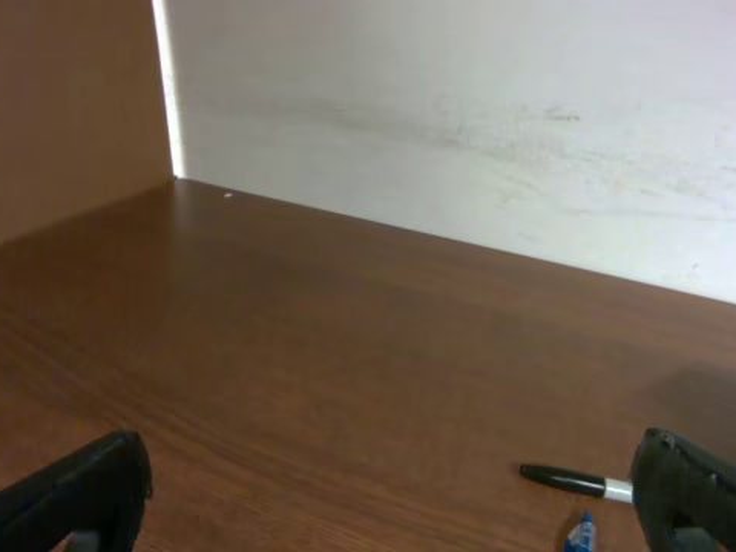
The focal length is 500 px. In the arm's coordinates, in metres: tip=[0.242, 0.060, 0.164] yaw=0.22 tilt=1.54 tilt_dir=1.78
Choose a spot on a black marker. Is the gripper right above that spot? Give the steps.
Black marker: at (574, 482)
Where the gripper would land: below the picture
Offset right in the picture ≈ 0.132 m
Offset up in the picture ≈ 0.145 m
Picture right, in the arm's axes = (cos(yaw), sin(yaw)) = (cos(0.22), sin(0.22)) = (0.976, 0.218)
Picture up, in the arm's axes = (-sin(yaw), cos(yaw)) = (-0.218, 0.976)
Move = offset right × picture right + offset up × picture up = 0.132 × (0.976, 0.218) + 0.145 × (-0.218, 0.976) = (0.097, 0.170) m
Goal = tip + move = (0.242, 0.060) + (0.097, 0.170) = (0.339, 0.230) m
Distance to move = √(0.097² + 0.170²) = 0.196 m
Lined up (within 0.02 m)? 0.196 ≥ 0.02, so no
